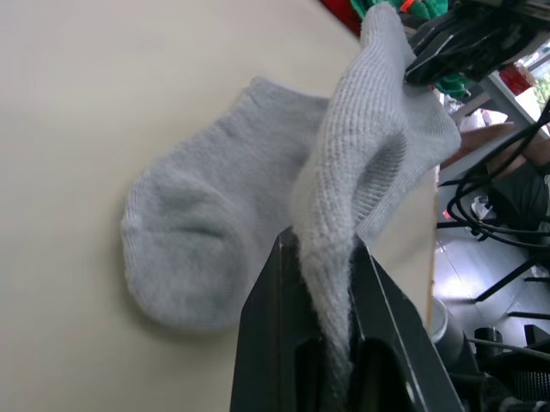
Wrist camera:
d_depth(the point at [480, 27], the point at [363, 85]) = 4.2 in
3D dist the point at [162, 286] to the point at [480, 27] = 8.5 in
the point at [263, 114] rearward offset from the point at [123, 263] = 3.2 in
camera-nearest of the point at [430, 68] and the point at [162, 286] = the point at [162, 286]
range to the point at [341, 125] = 2.9 in
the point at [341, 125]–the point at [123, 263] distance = 3.4 in
